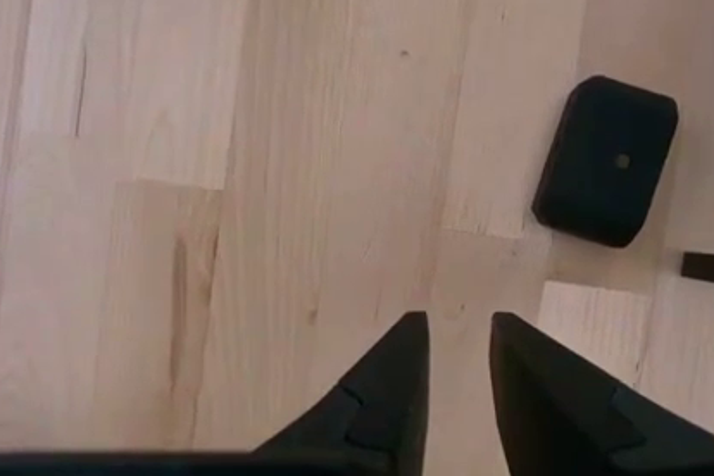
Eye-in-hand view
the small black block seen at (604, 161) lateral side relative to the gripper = right
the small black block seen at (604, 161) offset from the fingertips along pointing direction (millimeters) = 116
